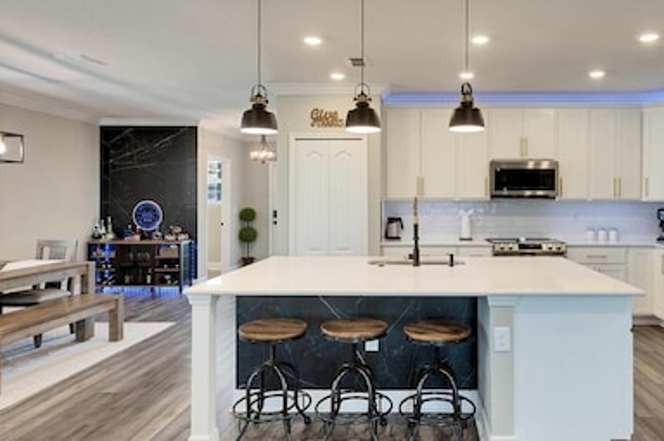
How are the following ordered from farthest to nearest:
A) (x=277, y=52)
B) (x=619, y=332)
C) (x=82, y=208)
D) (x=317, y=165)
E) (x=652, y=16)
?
1. (x=82, y=208)
2. (x=317, y=165)
3. (x=277, y=52)
4. (x=652, y=16)
5. (x=619, y=332)

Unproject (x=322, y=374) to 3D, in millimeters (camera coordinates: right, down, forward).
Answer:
(-36, 1020, 3424)

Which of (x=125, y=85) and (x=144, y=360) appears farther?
(x=125, y=85)

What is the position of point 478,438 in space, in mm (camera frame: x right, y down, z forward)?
(857, 1261, 2841)

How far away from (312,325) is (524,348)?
4.64 ft

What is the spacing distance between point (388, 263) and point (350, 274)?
0.59 m

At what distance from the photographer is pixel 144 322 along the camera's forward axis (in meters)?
6.16

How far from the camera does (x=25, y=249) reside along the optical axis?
688 cm

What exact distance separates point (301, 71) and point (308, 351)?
2707 millimetres

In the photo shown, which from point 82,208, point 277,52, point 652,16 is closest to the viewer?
point 652,16

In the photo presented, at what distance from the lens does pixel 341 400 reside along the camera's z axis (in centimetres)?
304

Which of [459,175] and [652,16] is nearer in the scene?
[652,16]

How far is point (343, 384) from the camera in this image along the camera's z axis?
3389 millimetres

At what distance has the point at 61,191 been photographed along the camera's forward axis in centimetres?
739

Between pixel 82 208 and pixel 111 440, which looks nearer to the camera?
pixel 111 440

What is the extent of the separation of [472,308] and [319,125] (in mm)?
2901

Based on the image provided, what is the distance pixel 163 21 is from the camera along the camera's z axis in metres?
3.70

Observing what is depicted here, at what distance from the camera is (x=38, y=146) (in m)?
6.98

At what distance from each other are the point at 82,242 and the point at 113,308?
298cm

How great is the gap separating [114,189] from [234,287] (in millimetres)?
6142

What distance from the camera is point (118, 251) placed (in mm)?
7956

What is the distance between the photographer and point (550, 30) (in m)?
3.36

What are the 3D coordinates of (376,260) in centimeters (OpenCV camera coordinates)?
(35, 30, 376)
